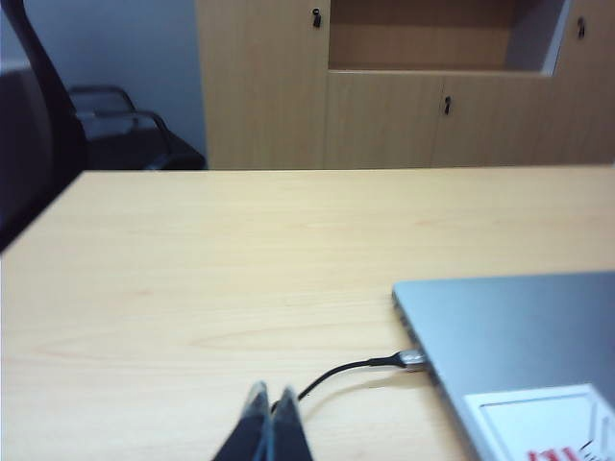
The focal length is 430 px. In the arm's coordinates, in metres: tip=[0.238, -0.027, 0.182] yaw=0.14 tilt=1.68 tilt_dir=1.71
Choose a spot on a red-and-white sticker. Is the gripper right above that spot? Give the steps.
Red-and-white sticker: at (550, 423)
Going straight down, the gripper lands: below the picture
Gap right in the picture ≈ 0.151 m
Gap up in the picture ≈ 0.128 m
Picture right, in the arm's axes = (cos(yaw), sin(yaw)) = (cos(0.14), sin(0.14)) = (0.990, 0.140)
Picture up, in the arm's axes = (-sin(yaw), cos(yaw)) = (-0.140, 0.990)
Move = gap right * picture right + gap up * picture up = 0.151 * (0.990, 0.140) + 0.128 * (-0.140, 0.990) = (0.132, 0.148) m
Goal = tip + move = (0.238, -0.027) + (0.132, 0.148) = (0.370, 0.121) m
Length of the move = sqrt(0.132^2 + 0.148^2) = 0.198 m
Lined up (within 0.02 m)? 0.198 >= 0.02, so no
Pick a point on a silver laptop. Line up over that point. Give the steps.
Silver laptop: at (517, 348)
Going straight down, the gripper lands: below the picture
Gap right in the picture ≈ 0.158 m
Gap up in the picture ≈ 0.195 m
Picture right, in the arm's axes = (cos(yaw), sin(yaw)) = (cos(0.14), sin(0.14)) = (0.990, 0.140)
Picture up, in the arm's axes = (-sin(yaw), cos(yaw)) = (-0.140, 0.990)
Move = gap right * picture right + gap up * picture up = 0.158 * (0.990, 0.140) + 0.195 * (-0.140, 0.990) = (0.129, 0.215) m
Goal = tip + move = (0.238, -0.027) + (0.129, 0.215) = (0.367, 0.188) m
Length of the move = sqrt(0.129^2 + 0.215^2) = 0.251 m
Lined up already (within 0.02 m)? 0.251 >= 0.02, so no
